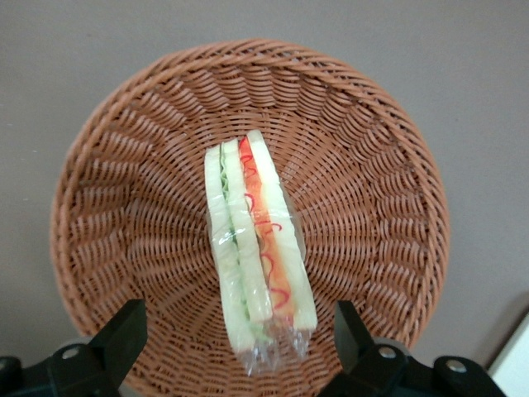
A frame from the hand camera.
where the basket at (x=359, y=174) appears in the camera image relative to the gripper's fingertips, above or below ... Above
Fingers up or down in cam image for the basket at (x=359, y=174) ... Up
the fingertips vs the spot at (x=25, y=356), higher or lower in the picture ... Higher
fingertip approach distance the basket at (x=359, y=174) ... 12 cm
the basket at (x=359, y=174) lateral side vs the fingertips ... Right
